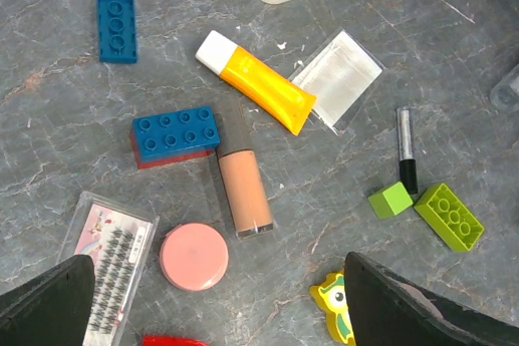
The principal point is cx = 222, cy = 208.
### Express the pink disc's location in a fingertip-centered frame whose axes match the camera (x forward, y right, z down). Units: cm.
[20.0, -2.1, 1.6]

